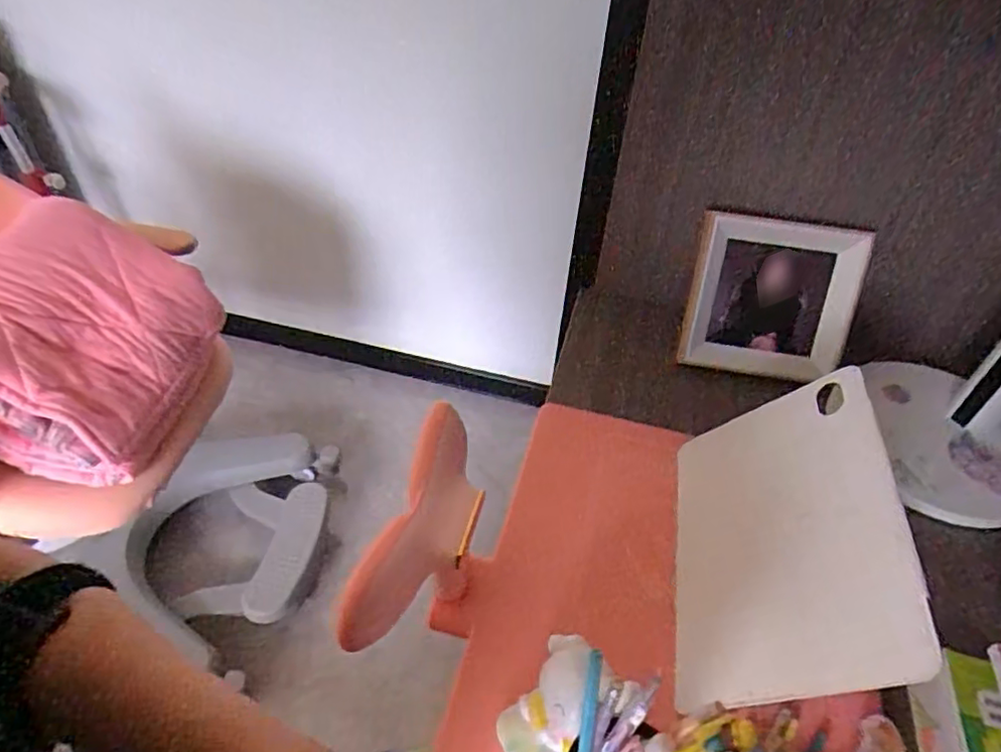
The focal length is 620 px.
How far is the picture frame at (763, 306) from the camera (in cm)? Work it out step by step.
Edge pixels: (691, 284), (855, 310)
Physical size ≈ 19.4 cm
Size in pixels = √((855 − 691)² + (310 − 284)²) = 166 px
Depth = focal length × physical size ÷ size in pixels = 620 × 19.4 ÷ 166 = 72.5 cm
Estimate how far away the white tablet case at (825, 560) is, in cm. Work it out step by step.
Edge pixels: (838, 369), (838, 695)
Physical size ≈ 26.5 cm
Size in pixels = 695 − 369 = 326 px
Depth = focal length × physical size ÷ size in pixels = 620 × 26.5 ÷ 326 = 50.4 cm
